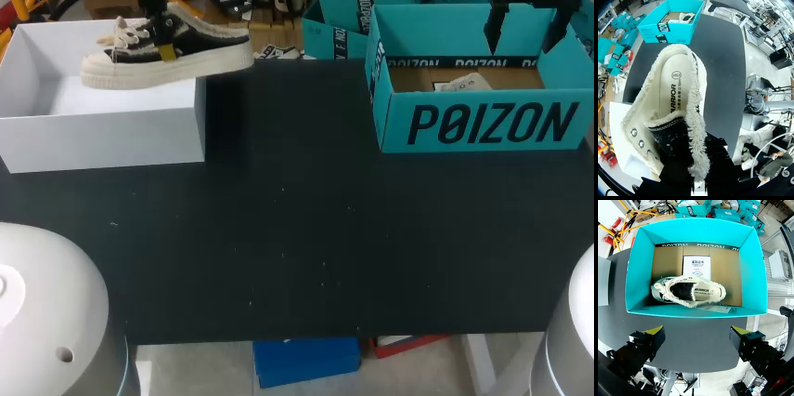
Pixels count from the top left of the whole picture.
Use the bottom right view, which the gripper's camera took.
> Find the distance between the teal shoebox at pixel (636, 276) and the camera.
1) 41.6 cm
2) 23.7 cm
2)
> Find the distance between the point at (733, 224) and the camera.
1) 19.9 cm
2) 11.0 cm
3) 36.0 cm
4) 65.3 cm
1)
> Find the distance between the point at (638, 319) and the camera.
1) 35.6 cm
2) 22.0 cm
1)
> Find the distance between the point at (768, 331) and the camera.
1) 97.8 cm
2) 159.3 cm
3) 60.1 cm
1)
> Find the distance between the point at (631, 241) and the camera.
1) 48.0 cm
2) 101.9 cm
2)
